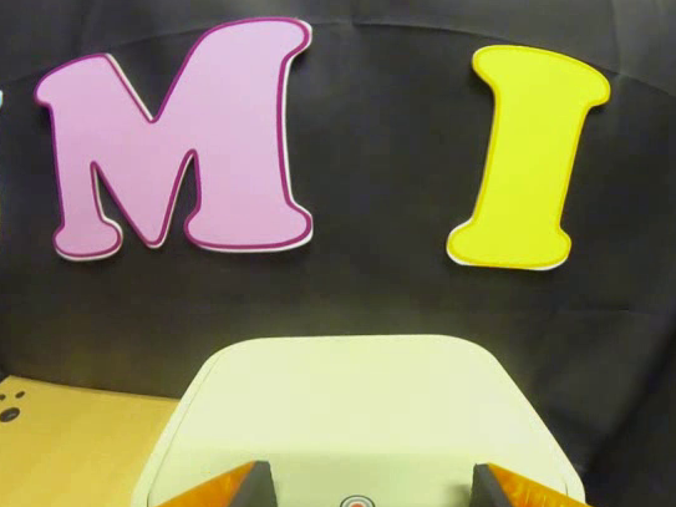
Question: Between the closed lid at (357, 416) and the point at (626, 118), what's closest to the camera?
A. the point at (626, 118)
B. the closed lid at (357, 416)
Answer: B

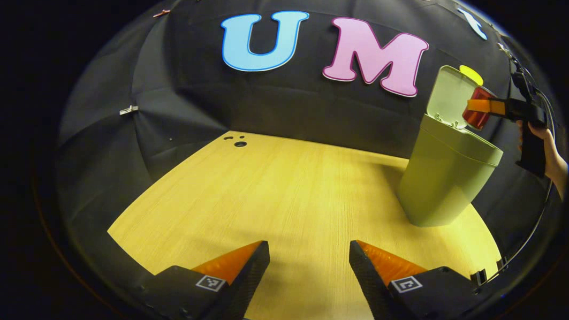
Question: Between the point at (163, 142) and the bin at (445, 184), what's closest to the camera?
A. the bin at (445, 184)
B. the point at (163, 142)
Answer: A

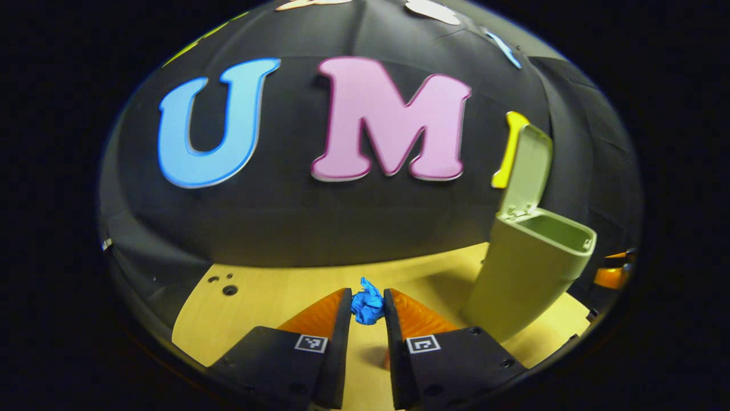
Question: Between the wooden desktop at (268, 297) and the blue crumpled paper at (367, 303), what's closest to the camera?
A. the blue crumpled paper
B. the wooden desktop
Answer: A

